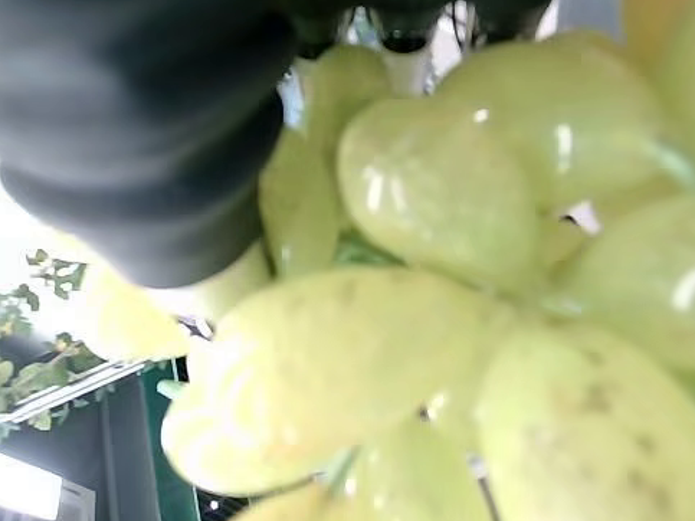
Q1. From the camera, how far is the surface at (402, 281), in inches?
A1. 2.4 in from the camera.

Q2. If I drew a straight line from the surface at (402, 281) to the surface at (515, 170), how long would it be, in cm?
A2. Around 2.2 cm, point to point.

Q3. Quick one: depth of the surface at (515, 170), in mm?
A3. It's about 64 mm away.

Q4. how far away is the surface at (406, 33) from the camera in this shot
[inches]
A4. Around 3.4 in.

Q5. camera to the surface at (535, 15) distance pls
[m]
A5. That's 0.074 m.

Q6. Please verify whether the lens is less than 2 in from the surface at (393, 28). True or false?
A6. false

